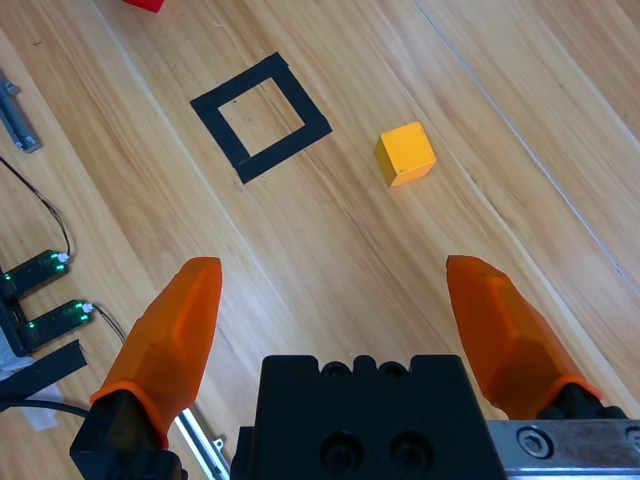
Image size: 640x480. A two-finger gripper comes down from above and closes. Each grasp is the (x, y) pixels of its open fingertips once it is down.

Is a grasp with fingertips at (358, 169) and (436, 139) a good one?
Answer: Yes

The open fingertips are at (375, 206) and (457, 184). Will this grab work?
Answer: No

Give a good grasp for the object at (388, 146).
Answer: [[368, 182], [433, 142]]

